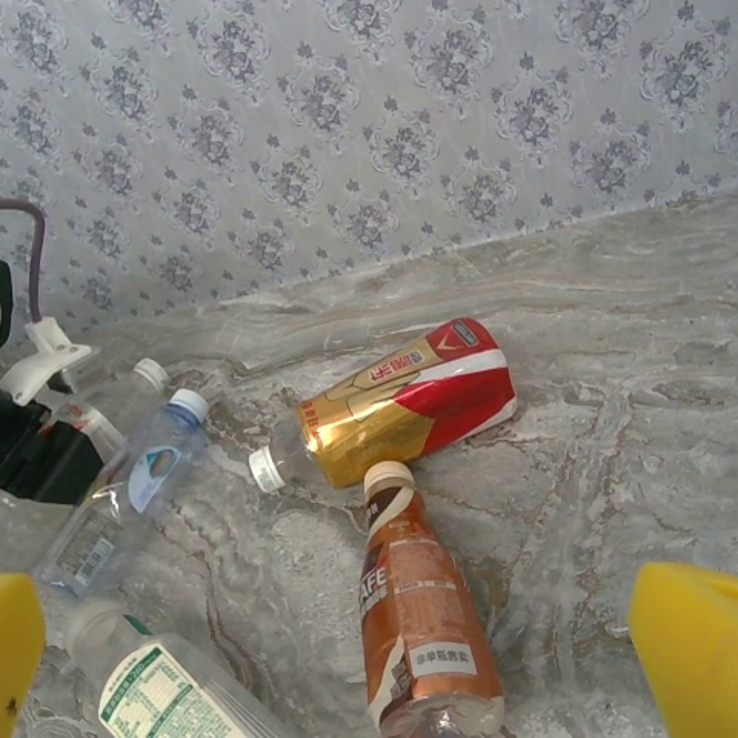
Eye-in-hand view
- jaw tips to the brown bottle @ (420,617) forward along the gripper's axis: 5.1 in
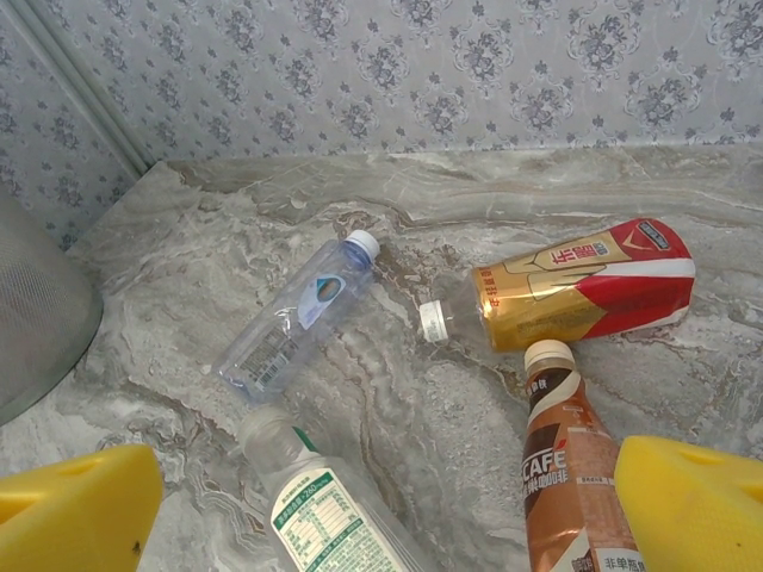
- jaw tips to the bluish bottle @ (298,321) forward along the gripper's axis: 10.1 in
